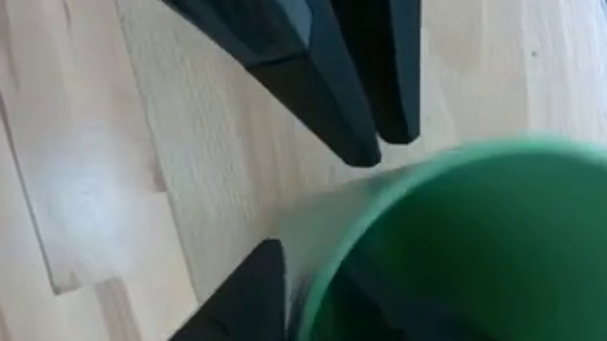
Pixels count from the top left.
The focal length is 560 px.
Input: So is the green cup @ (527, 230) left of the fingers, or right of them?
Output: right
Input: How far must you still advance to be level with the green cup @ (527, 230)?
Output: 0.027m in the pointing direction.
